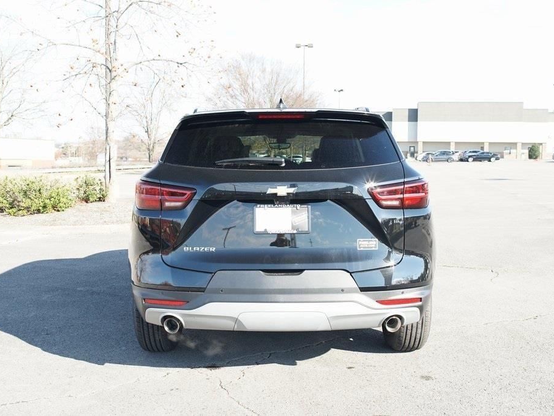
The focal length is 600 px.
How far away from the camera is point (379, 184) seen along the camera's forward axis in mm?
3619

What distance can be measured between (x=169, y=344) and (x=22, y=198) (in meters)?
10.4

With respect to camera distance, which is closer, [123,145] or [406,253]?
[406,253]

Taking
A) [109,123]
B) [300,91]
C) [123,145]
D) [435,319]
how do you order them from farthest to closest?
[123,145] > [300,91] > [109,123] > [435,319]

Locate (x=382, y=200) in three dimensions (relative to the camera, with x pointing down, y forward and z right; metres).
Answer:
(-0.05, 3.63, 0.64)

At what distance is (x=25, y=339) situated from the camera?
4.82m

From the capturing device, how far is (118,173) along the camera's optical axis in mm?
42336

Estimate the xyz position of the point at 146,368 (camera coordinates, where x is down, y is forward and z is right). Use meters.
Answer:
(1.11, 4.13, -0.90)

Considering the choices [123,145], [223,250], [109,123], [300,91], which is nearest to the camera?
[223,250]

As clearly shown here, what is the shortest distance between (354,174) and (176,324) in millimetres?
1478

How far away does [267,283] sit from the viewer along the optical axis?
3.54m

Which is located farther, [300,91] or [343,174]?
[300,91]

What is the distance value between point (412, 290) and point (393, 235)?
370 millimetres

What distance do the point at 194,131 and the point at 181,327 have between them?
50.4 inches

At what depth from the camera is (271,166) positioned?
12.0ft

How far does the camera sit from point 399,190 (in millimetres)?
3667

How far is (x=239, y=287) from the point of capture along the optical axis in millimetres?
3546

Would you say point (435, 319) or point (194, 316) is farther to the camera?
point (435, 319)

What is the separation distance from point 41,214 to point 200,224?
10985 millimetres

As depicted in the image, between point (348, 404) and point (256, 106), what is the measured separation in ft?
115

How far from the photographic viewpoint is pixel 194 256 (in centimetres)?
362

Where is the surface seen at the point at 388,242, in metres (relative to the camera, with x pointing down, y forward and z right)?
(0.21, 3.64, 0.68)

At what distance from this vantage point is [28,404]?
11.6 ft
